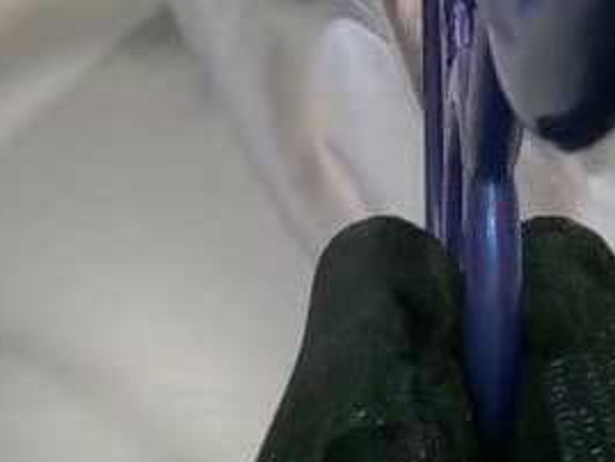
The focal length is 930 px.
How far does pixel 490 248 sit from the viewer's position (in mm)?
77

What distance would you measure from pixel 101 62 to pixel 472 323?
36.0 centimetres

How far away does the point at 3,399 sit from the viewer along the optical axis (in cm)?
27.9

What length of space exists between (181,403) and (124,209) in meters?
0.093

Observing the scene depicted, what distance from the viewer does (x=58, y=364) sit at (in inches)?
11.11

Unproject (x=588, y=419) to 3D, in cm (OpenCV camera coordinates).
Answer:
(1.9, 1.3, 6.2)

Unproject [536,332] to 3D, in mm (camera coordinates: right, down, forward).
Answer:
(18, 8, 71)

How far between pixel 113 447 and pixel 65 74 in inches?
8.20

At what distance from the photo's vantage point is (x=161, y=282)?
0.295 metres

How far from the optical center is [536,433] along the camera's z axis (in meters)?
0.064

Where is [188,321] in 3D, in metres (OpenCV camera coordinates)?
(-0.035, 0.027, 0.280)

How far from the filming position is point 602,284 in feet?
0.248

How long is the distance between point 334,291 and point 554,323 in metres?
0.018

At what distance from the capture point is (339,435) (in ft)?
0.204

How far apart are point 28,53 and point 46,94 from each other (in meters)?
0.045

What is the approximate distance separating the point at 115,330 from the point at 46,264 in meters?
0.048

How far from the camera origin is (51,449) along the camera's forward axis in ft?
0.856

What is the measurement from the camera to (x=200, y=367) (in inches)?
10.46
